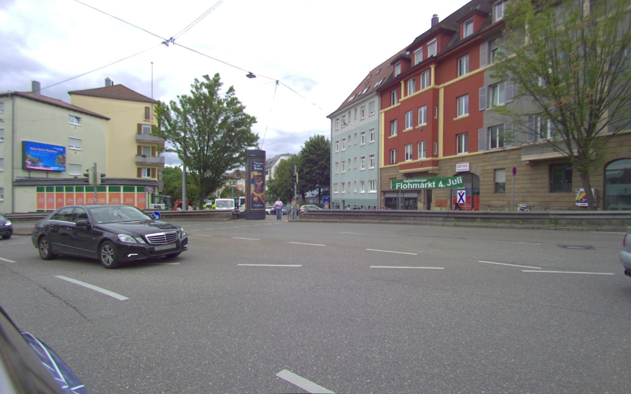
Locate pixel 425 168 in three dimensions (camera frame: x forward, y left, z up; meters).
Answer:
(31.23, -10.91, 2.57)

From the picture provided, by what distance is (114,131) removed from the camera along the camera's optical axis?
42.9 m

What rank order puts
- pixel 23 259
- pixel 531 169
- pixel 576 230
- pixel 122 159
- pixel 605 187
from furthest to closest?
pixel 122 159 > pixel 531 169 > pixel 605 187 > pixel 576 230 > pixel 23 259

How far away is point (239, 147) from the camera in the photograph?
27243 mm

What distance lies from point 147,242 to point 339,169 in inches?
1686

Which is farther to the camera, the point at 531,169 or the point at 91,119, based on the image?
the point at 91,119

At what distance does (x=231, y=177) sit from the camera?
2667 centimetres

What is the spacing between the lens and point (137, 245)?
7.76m

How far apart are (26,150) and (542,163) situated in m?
45.3

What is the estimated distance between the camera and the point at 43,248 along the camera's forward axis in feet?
28.1

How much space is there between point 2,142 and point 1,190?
15.3 feet

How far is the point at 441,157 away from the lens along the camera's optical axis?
99.1 ft

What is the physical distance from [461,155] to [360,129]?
17.9 meters

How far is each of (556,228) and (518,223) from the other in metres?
1.38

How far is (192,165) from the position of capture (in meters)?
24.0

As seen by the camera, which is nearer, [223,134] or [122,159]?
[223,134]

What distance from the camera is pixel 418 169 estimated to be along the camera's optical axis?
32.0 meters

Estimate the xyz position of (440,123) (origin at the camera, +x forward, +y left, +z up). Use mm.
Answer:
(30503, -12109, 6519)

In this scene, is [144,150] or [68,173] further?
[144,150]

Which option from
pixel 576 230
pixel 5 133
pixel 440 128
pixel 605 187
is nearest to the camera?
pixel 576 230

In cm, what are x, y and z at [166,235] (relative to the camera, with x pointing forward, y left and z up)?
(861, 378, -100)

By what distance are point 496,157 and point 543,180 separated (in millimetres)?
3907

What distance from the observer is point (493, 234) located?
479 inches
